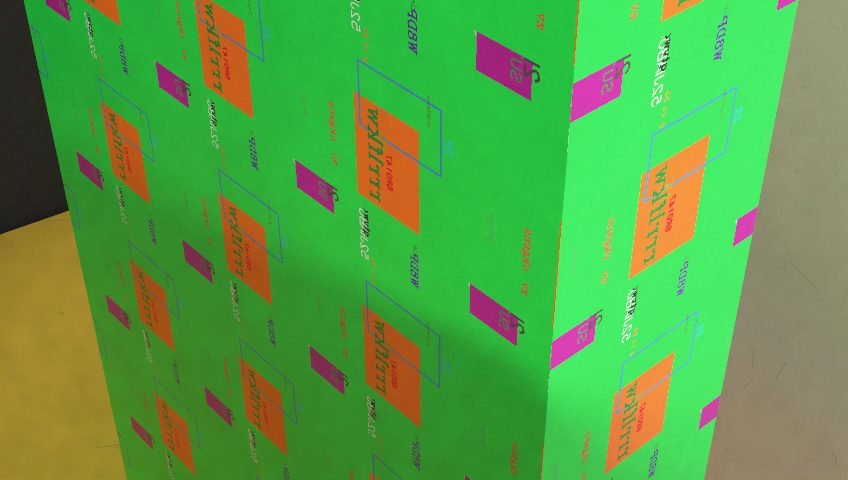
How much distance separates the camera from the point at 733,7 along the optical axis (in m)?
0.213

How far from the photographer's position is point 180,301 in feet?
1.140

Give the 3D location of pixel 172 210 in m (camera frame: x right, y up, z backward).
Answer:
(-0.062, 0.007, -0.326)

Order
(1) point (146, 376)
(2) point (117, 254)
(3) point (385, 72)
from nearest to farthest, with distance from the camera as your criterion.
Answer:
(3) point (385, 72) → (2) point (117, 254) → (1) point (146, 376)

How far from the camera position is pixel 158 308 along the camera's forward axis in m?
0.362

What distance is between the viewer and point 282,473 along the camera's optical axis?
34.5 centimetres

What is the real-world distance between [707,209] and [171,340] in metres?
0.177

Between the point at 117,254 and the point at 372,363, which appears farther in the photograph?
the point at 117,254

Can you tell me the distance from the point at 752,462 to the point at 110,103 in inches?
16.18

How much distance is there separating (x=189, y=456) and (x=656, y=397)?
0.588ft

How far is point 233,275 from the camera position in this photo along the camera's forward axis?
12.37 inches

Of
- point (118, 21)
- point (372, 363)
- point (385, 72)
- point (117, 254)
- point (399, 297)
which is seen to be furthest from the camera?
point (117, 254)

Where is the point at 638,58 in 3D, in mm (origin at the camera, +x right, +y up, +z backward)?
(33, 28, -201)

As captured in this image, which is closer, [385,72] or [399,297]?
[385,72]

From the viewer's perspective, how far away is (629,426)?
0.860 ft

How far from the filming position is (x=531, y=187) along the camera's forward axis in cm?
21.1

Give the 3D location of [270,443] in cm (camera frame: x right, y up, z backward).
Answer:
(-4.0, -5.3, -34.2)

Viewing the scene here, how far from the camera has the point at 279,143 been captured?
10.57 inches

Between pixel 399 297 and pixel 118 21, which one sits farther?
pixel 118 21

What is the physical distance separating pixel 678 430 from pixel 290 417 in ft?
0.321

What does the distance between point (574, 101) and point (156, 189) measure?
0.524ft

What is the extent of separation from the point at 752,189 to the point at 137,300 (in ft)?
0.625

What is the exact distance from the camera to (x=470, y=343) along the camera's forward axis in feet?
0.804
